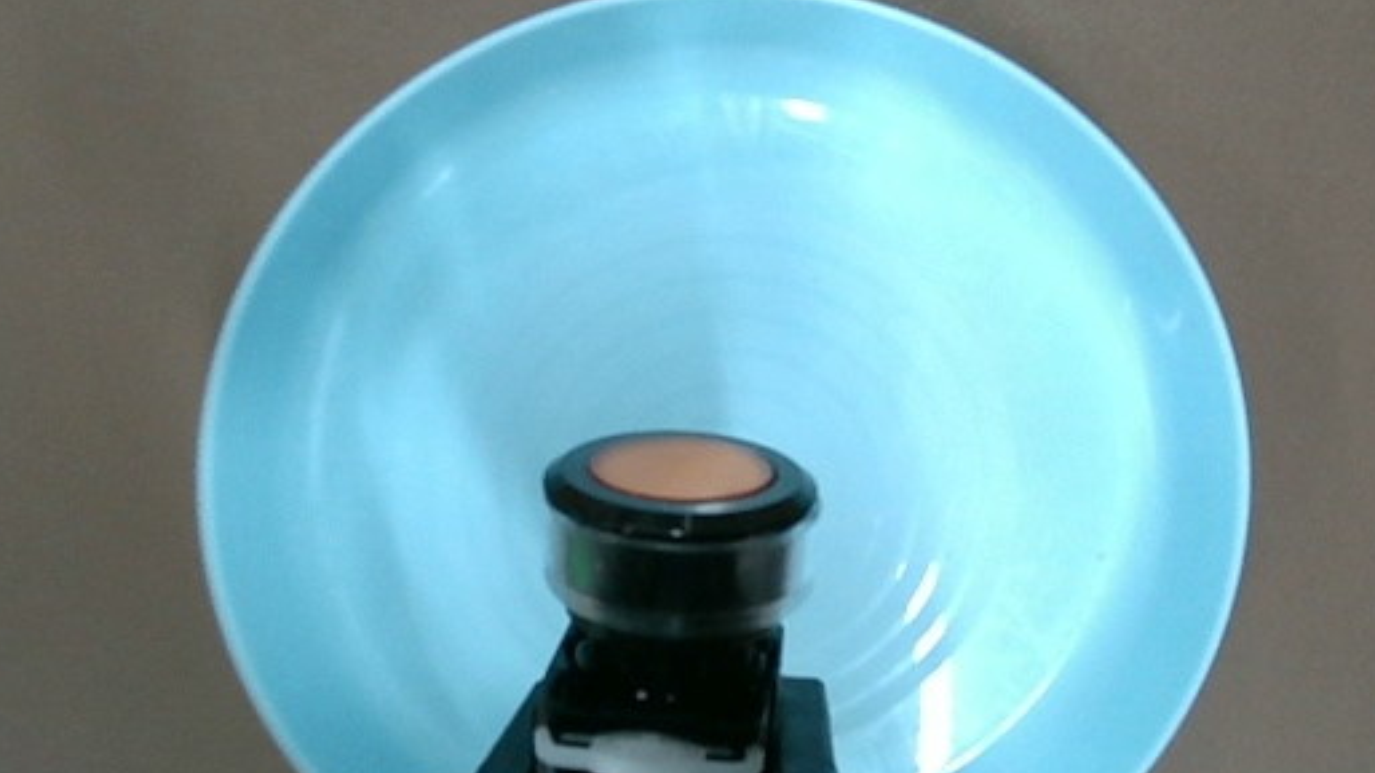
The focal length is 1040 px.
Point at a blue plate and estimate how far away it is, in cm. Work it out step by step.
Position in the image: (785, 217)
Endpoints: (209, 384), (1246, 434)
Size in pixels = sqrt((1246 - 209)^2 + (434 - 384)^2) = 1038 px
Actual size ≈ 18.0 cm
Depth = focal length * actual size / size in pixels = 1040 * 18.0 / 1038 = 18.0 cm
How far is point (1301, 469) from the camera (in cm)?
20.5
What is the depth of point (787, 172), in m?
0.186
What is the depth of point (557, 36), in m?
0.170
